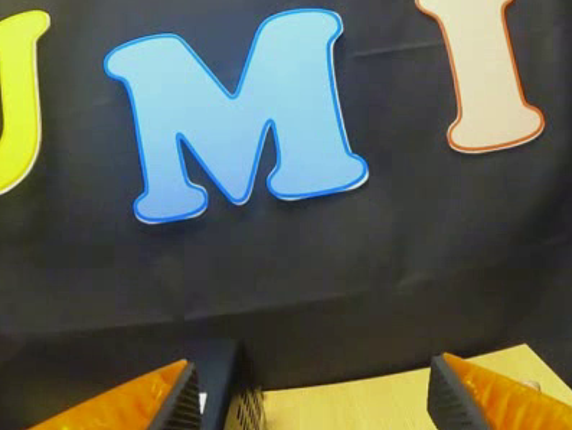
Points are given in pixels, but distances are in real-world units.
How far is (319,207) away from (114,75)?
1.149ft

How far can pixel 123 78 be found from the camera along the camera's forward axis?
582 mm

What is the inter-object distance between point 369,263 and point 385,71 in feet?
0.978

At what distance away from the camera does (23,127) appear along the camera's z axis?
0.595 metres

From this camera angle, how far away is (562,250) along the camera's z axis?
61.8 cm

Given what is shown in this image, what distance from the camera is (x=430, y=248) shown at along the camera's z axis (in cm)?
62.5

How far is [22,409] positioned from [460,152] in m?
0.663

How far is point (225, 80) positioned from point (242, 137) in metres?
0.091

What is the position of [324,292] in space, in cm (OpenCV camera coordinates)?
(5.4, 12.4, 64.2)

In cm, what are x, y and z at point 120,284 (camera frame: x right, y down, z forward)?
(-24.3, 12.0, 64.4)

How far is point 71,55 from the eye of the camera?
576mm

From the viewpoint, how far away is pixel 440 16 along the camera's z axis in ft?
1.824

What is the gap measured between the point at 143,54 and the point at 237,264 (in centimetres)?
35.4

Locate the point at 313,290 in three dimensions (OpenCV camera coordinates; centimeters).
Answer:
(3.8, 12.1, 64.2)

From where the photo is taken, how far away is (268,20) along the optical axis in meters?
0.566

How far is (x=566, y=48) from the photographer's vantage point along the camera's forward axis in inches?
21.67

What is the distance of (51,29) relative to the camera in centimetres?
56.6

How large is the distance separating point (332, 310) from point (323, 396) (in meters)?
0.159
